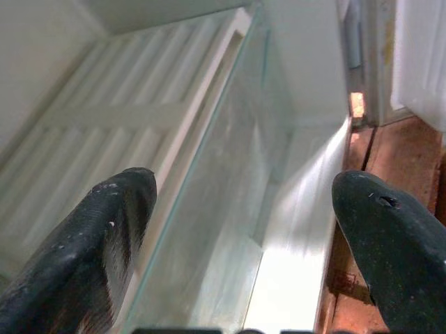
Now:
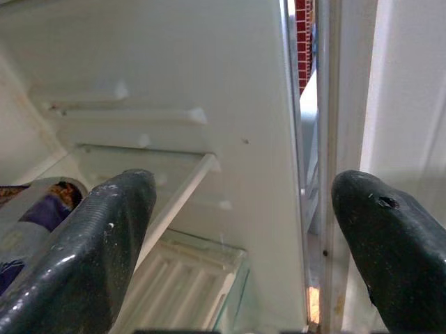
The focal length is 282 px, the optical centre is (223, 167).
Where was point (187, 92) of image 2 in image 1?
out of view
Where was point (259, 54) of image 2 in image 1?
out of view
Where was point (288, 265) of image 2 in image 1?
out of view
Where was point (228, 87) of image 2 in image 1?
out of view
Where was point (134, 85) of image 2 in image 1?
out of view
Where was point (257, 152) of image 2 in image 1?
out of view
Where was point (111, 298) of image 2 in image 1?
on the gripper
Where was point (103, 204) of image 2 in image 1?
on the gripper
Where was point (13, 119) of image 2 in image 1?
out of view
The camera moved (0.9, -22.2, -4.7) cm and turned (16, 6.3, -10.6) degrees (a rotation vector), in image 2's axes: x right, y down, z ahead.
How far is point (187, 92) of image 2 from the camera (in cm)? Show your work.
Same point in image 1: out of view, so can't triangulate
Depth by eye ≈ 24.6 cm
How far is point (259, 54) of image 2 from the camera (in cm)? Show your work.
Same point in image 1: out of view, so can't triangulate
Depth by eye ≈ 20.1 cm
